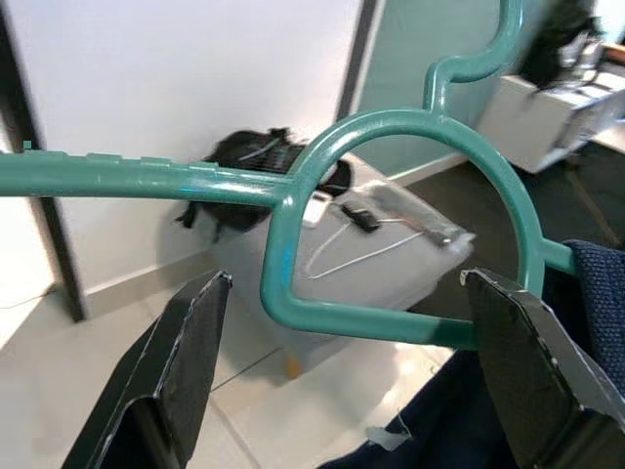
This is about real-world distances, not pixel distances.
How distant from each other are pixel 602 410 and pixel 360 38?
43.86 inches

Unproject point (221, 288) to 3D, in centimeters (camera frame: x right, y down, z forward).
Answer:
(-2.2, 1.3, 9.4)

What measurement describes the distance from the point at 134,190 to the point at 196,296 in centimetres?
3.1

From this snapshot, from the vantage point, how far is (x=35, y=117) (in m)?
0.670

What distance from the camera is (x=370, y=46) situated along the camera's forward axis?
1.078 m

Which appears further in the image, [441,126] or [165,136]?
[165,136]

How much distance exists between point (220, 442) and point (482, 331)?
88.8cm

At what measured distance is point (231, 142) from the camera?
0.852 meters

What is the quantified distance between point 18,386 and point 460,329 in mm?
1022

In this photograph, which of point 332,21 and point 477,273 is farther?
point 332,21

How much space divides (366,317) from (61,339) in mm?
1026

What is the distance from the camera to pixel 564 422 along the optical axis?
66 millimetres

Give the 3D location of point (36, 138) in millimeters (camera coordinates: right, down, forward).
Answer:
(-486, -167, 688)

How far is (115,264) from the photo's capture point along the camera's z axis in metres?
0.936

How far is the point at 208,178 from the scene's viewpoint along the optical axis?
3.87 inches

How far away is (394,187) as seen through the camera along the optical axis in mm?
1036

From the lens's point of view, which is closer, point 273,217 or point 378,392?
point 273,217

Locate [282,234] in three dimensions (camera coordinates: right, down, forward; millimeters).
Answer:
(-8, 0, 107)

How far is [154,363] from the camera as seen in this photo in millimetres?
70

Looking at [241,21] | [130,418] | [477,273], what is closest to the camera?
[130,418]

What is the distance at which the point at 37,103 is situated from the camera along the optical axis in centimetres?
65.8

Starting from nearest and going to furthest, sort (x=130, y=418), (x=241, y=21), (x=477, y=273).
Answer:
(x=130, y=418), (x=477, y=273), (x=241, y=21)

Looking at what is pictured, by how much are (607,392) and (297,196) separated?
0.077 m
